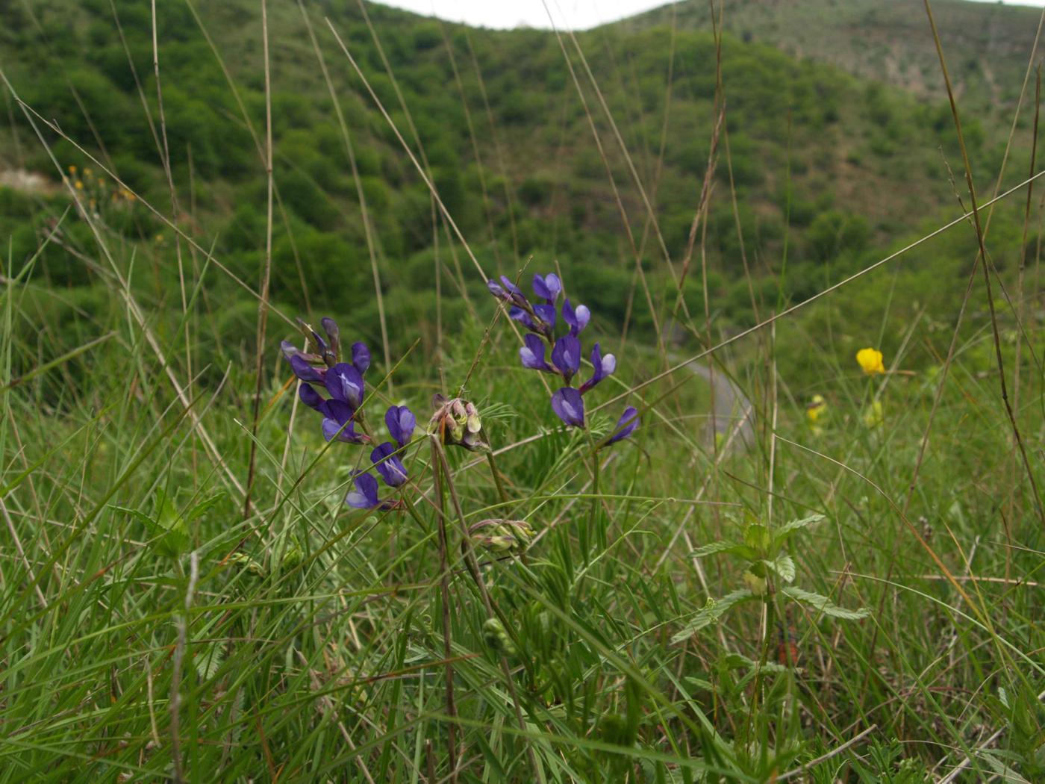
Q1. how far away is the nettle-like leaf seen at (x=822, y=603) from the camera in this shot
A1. 30.5 cm

